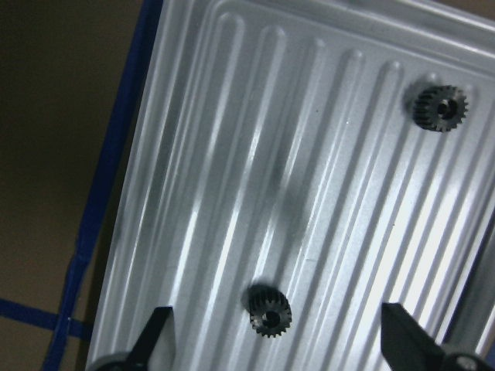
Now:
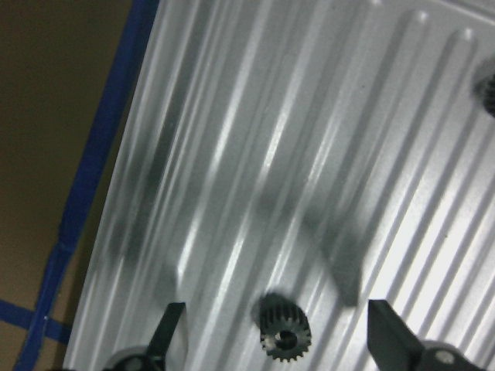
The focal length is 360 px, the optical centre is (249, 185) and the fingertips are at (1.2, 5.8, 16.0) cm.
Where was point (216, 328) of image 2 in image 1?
[214, 315]
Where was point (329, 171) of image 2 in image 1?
[296, 180]
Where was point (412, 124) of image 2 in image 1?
[358, 138]
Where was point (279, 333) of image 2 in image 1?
[265, 314]
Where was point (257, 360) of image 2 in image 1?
[249, 339]
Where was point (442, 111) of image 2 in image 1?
[381, 126]
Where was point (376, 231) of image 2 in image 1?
[337, 225]
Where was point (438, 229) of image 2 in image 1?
[387, 220]
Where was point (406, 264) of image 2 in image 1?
[364, 250]
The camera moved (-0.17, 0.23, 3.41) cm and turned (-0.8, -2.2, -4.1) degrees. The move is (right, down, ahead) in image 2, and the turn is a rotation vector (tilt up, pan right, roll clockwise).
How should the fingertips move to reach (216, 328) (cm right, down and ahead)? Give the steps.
Same point in image 1: (214, 315)
Lens distortion: small
With the camera's turn undone = (214, 315) rotated by (0.8, 2.2, 4.1) degrees = (219, 307)
Shift in y = 307 − 328 = -21 px
Pixels from centre = 307 − 185 = 122 px
Depth = (focal length × move down − pixels from centre × move ahead) / shift = (360 × 0.23 − 122 × 3.41) / (-21) = (82.8 − 416.02) / (-21) = -333.22 / (-21) = 15.9 cm
Right of the camera = (x − centre x) × depth / focal length = (216 − 249) × 15.9 / 360 = -1.5 cm
Down from the camera = (y − centre y) × depth / focal length = (328 − 185) × 15.9 / 360 = 6.3 cm
Offset = (right, down, depth) − fingertips = (-1.5, 6.3, 15.9) − (1.2, 5.8, 16.0) = (-2.7, 0.5, -0.1) cm
Would the fingertips close on that exact spot? maybe
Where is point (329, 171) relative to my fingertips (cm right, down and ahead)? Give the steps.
Same point in image 1: (296, 180)
Lens distortion: small
With the camera's turn undone = (296, 180) rotated by (0.8, 2.2, 4.1) degrees = (311, 179)
Shift in x = 311 − 329 = -18 px
Pixels from centre = 311 − 249 = 62 px
Depth = (focal length × move right − pixels from centre × move ahead) / shift = (360 × (-0.17) − 62 × 3.41) / (-18) = (-61.2 − 211.42) / (-18) = -272.62 / (-18) = 15.1 cm
Right of the camera = (x − centre x) × depth / focal length = (329 − 249) × 15.1 / 360 = 3.4 cm
Down from the camera = (y − centre y) × depth / focal length = (171 − 185) × 15.1 / 360 = -0.6 cm
Offset = (right, down, depth) − fingertips = (3.4, -0.6, 15.1) − (1.2, 5.8, 16.0) = (2.2, -6.4, -0.9) cm
Would the fingertips close on that exact spot? no
